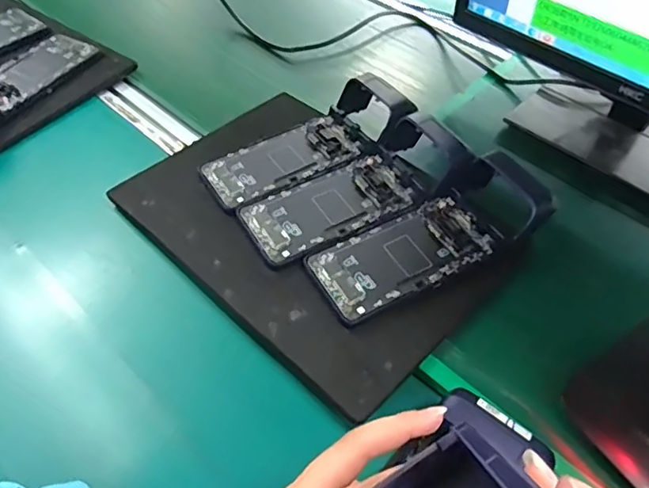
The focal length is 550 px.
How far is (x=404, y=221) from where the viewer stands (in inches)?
19.83

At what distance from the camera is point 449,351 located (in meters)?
0.443

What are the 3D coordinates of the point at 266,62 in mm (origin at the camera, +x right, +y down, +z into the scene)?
(-83, -259, 786)

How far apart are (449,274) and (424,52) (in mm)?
474

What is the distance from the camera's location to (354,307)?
44.4 cm

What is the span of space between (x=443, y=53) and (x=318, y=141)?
1.170 ft

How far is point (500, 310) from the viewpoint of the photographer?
1.512 feet

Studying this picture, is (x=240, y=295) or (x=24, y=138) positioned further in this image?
(x=24, y=138)

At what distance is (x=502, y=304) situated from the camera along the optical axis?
46.4 centimetres

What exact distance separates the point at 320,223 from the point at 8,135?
1.265ft

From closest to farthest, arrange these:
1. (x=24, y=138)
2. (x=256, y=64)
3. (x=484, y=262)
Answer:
(x=484, y=262), (x=24, y=138), (x=256, y=64)

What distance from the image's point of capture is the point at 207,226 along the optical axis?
51.5 cm

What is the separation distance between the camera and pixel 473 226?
0.498 m

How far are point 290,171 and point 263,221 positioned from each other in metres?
0.075

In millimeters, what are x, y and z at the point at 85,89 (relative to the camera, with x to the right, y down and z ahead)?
(-294, -190, 672)

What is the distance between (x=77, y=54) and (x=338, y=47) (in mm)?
353

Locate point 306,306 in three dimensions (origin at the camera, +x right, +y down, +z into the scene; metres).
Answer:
(-0.015, 0.052, 0.455)

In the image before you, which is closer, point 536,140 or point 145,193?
point 145,193

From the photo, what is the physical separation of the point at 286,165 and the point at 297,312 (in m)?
0.171

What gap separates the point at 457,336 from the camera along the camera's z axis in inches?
17.71

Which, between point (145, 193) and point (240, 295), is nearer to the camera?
point (240, 295)

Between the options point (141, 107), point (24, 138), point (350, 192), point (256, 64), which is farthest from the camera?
point (256, 64)

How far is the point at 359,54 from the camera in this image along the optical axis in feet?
2.660
